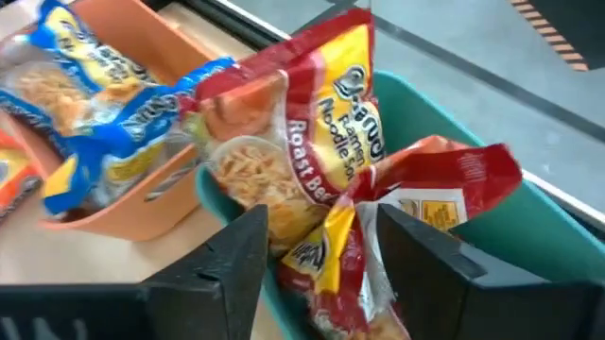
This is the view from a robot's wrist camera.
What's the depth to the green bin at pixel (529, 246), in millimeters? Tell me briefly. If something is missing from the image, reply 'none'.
I'd say 146 mm.
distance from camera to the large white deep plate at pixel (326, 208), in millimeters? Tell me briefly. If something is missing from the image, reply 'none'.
none
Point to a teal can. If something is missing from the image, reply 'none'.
none
